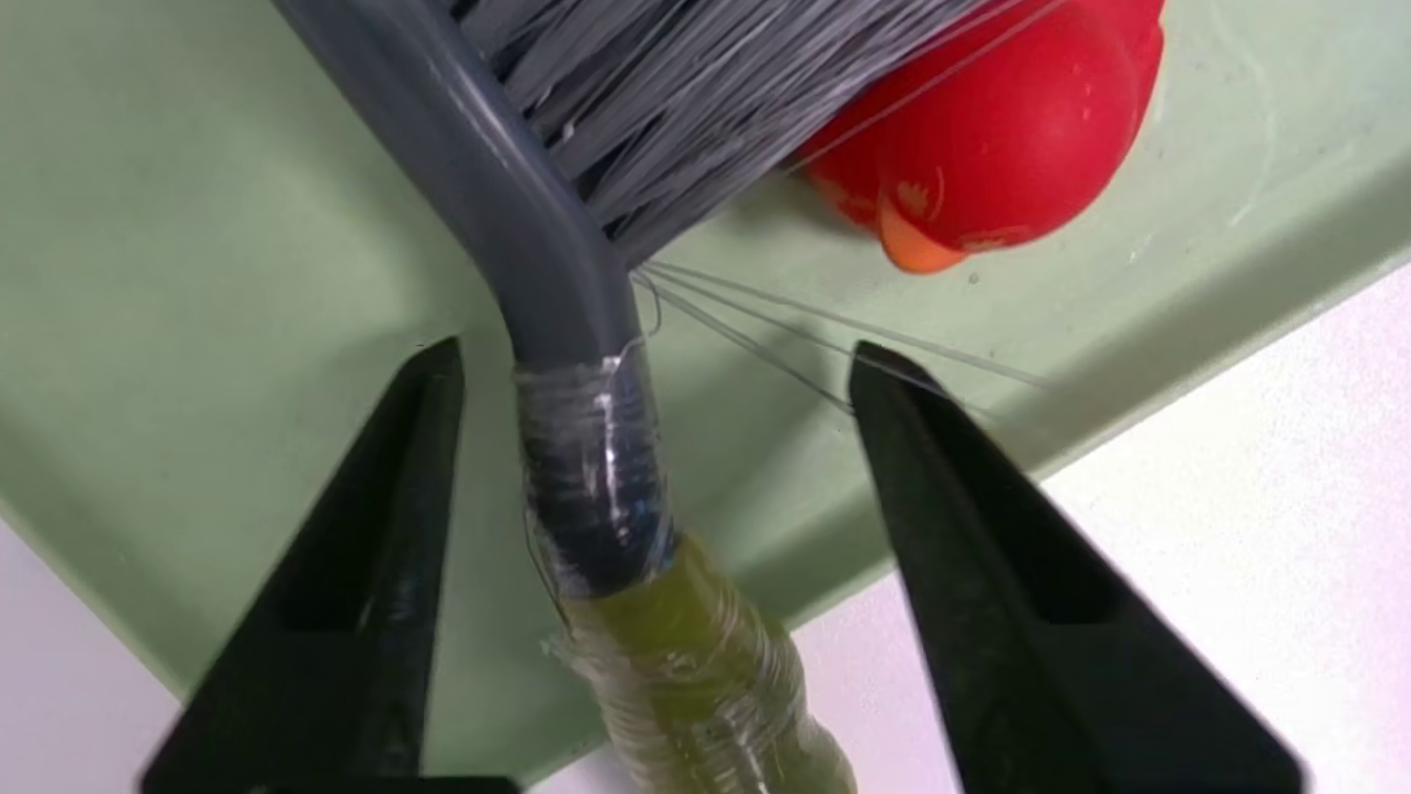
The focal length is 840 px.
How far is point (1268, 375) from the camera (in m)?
0.137
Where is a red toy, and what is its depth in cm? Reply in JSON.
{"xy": [991, 133], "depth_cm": 9.4}
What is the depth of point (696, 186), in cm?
10.0
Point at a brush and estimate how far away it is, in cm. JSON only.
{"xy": [587, 74], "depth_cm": 9.6}
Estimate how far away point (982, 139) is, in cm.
9.4
